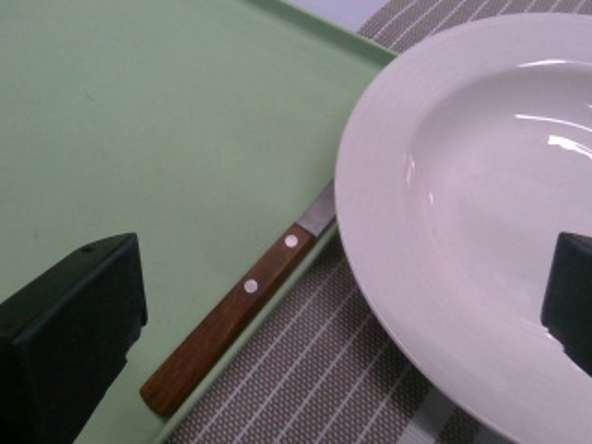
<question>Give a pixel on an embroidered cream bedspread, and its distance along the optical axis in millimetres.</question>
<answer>Embroidered cream bedspread not found</answer>
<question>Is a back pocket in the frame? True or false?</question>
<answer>False</answer>
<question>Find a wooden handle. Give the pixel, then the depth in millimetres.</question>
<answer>[232, 308], 175 mm</answer>
